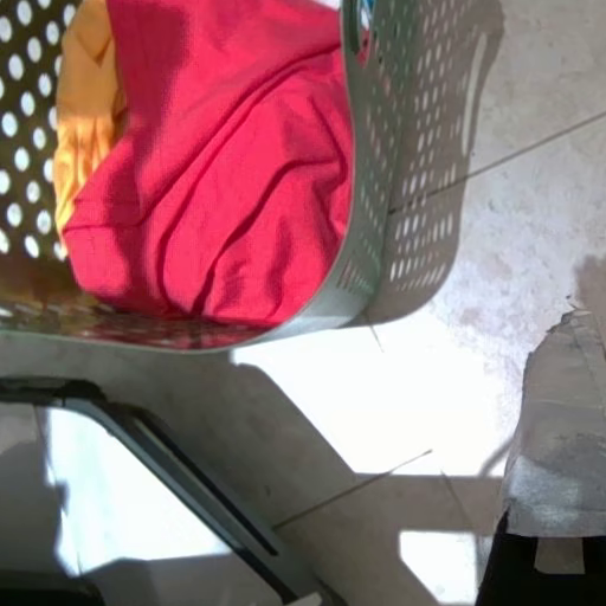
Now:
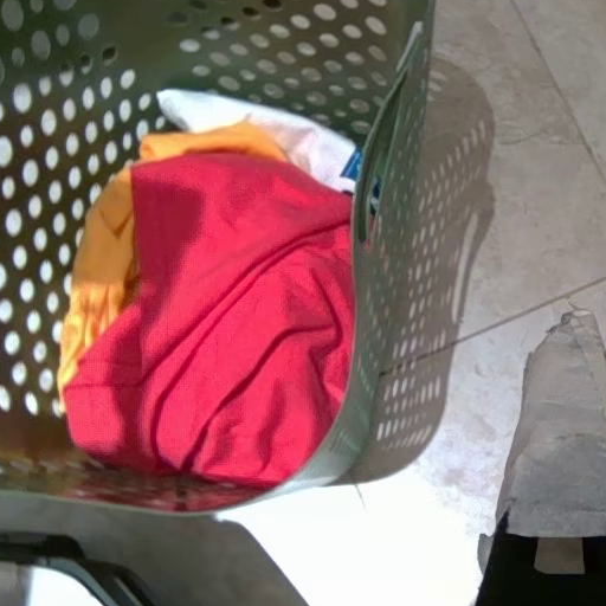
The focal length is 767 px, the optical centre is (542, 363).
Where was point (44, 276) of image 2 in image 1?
[26, 108]
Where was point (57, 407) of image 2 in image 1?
[59, 250]
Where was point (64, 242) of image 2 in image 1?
[42, 70]
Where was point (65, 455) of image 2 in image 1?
[74, 299]
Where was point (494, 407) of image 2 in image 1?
[509, 245]
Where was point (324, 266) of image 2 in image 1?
[324, 94]
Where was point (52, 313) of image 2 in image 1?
[40, 149]
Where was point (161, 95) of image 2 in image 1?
out of view
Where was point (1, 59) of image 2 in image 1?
out of view
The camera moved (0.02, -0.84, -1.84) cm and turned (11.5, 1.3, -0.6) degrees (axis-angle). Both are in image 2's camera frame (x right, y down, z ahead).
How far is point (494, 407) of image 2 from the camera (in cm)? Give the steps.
In image 1: (509, 245)
Lens distortion: small
With the camera's turn undone = (509, 245) rotated by (-11.5, -1.3, 0.6) degrees = (492, 399)
Disparity in y = 399 − 407 = -8 px, too small to triangulate
Depth by eye ≈ 70.9 cm
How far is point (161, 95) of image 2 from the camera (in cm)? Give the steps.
In image 1: out of view, so can't triangulate
Depth by eye ≈ 64.2 cm
